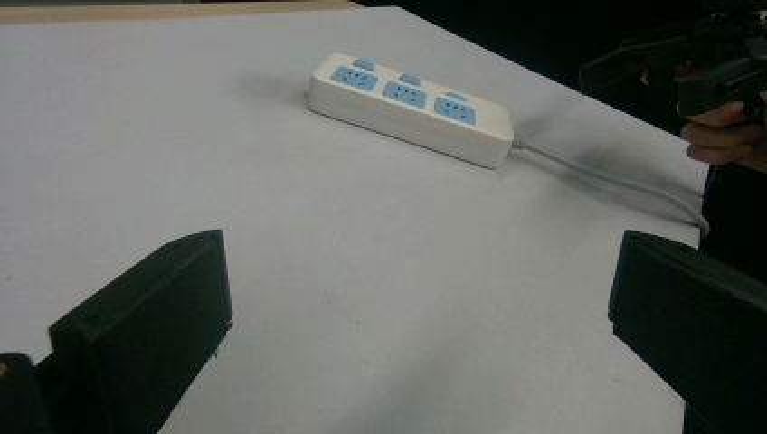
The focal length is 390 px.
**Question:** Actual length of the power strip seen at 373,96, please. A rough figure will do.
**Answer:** approx. 16 centimeters

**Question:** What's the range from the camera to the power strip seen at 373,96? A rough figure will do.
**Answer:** approx. 30 centimeters

